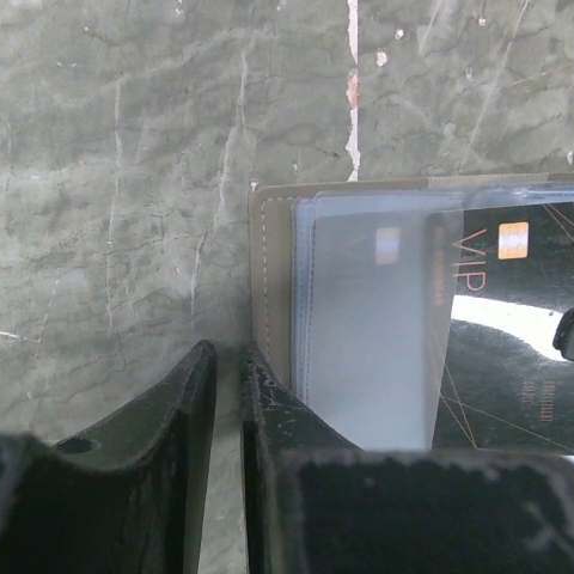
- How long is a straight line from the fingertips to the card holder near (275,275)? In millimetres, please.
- Roughly 26 mm.
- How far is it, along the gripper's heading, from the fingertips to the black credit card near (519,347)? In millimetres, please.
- Roughly 9 mm.
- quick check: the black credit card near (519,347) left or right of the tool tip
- Right.
